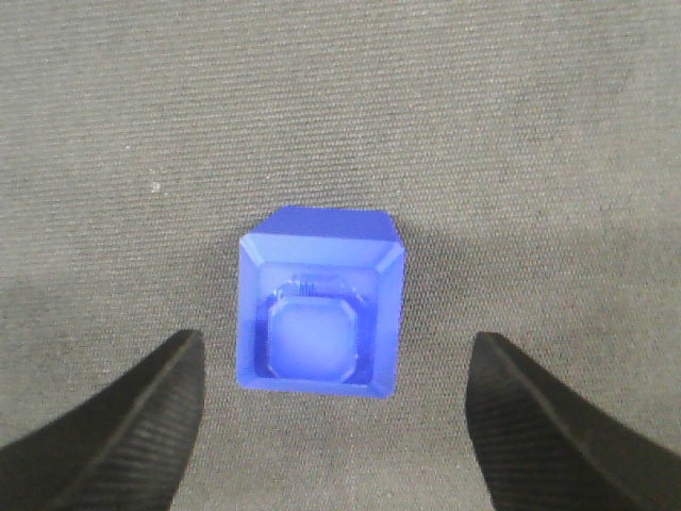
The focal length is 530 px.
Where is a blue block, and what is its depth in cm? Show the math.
Pixel: (320, 270)
Opposite edges: (240, 296), (400, 305)
Size in the image = √((400 − 240)² + (305 − 296)²) = 160 px
True size ≈ 4.5 cm
Depth = focal length × true size ÷ size in the image = 530 × 4.5 ÷ 160 = 14.9 cm
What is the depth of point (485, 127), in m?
0.209
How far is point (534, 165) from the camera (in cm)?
21.0
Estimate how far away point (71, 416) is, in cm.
8.1
